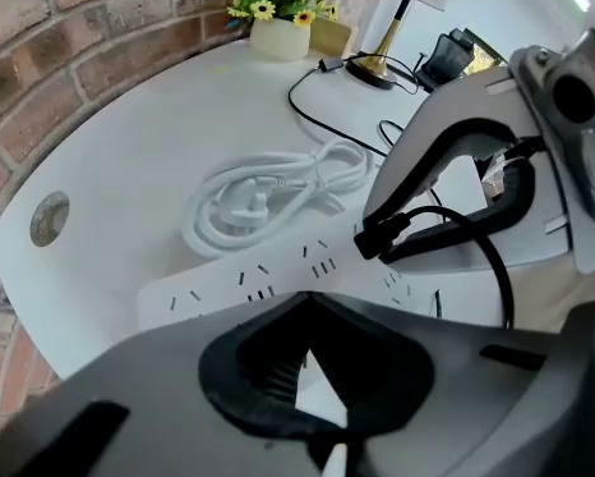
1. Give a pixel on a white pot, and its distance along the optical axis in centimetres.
[277, 41], 24.7 centimeters
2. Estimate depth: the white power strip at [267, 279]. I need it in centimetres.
The camera sees the white power strip at [267, 279] at a depth of 11.7 centimeters.
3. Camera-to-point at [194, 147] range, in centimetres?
The distance between the lens and the point at [194, 147] is 17.2 centimeters.
